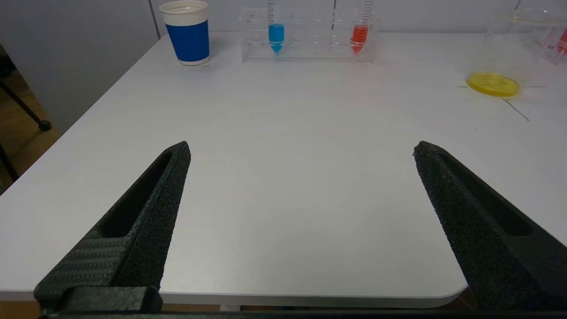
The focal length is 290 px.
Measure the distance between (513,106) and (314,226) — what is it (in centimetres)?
36.4

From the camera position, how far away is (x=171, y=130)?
0.36 meters

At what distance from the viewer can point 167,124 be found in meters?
0.38

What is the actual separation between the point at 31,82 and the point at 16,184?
2.365 feet

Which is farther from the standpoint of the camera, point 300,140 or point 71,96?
point 71,96

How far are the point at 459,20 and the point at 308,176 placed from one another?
0.61m

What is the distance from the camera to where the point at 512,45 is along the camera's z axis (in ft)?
1.35

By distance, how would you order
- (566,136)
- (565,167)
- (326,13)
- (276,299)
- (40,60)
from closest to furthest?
(276,299)
(565,167)
(566,136)
(326,13)
(40,60)

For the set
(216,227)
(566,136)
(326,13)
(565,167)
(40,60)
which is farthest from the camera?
(40,60)

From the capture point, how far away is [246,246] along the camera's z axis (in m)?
0.24

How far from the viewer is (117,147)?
33.9 centimetres

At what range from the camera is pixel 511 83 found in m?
0.43

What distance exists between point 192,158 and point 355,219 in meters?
0.19

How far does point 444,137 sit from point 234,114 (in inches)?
10.59

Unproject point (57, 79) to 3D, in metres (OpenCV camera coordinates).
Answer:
(-0.633, -0.222, 0.802)

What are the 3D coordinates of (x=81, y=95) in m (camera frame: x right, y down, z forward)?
(-0.588, -0.181, 0.835)

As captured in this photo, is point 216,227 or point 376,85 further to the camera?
point 376,85

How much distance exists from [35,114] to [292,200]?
2107mm

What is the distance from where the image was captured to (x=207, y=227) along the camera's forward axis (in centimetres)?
25.4

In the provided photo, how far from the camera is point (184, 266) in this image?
22.7cm

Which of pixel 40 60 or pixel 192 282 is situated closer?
pixel 192 282

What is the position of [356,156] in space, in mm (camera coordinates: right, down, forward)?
(86, -1, 323)

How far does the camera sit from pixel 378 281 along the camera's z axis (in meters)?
0.21
